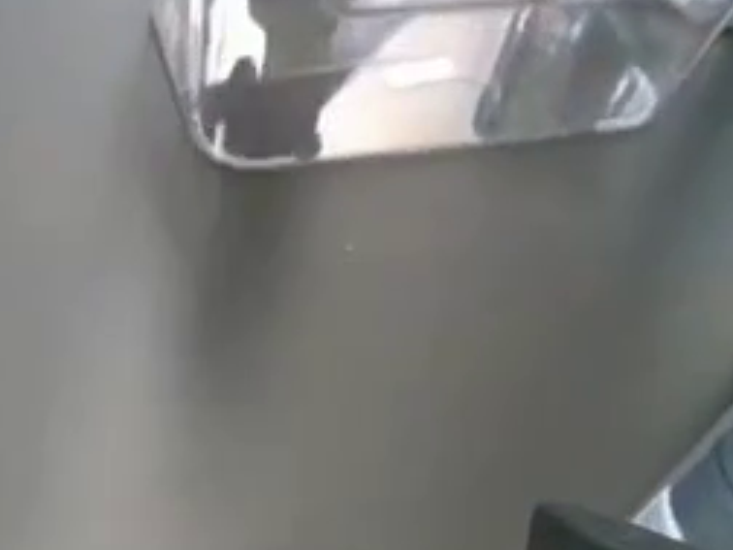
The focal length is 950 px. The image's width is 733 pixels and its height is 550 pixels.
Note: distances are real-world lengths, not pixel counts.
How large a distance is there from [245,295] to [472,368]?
90 millimetres

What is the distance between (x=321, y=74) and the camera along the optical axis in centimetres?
39.6

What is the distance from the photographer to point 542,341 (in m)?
0.385

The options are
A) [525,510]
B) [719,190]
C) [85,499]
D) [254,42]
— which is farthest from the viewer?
[719,190]

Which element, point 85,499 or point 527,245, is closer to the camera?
point 85,499

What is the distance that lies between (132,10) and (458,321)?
0.238m

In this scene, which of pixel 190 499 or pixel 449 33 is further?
pixel 449 33

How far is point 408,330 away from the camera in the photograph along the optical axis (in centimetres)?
37.6

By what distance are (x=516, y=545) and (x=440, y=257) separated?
12.9 cm

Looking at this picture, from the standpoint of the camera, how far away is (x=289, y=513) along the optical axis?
31.3 centimetres

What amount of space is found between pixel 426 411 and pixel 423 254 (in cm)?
7.8

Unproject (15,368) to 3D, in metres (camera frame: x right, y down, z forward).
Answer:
(-0.128, 0.033, 0.328)

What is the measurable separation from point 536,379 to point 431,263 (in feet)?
0.213

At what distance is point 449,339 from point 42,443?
0.526ft

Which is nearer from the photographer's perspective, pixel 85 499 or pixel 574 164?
pixel 85 499

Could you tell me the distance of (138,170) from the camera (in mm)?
407

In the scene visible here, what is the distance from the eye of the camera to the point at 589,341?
0.390 meters

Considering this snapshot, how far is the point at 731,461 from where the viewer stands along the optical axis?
0.884 feet

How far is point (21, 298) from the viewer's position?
350 millimetres

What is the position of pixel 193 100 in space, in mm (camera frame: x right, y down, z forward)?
(-73, -73, 397)

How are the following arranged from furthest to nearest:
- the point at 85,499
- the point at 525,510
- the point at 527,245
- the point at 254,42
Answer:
the point at 527,245, the point at 254,42, the point at 525,510, the point at 85,499

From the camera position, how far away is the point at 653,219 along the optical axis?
1.453 ft

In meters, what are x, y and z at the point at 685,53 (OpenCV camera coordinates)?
(0.132, -0.093, 0.456)
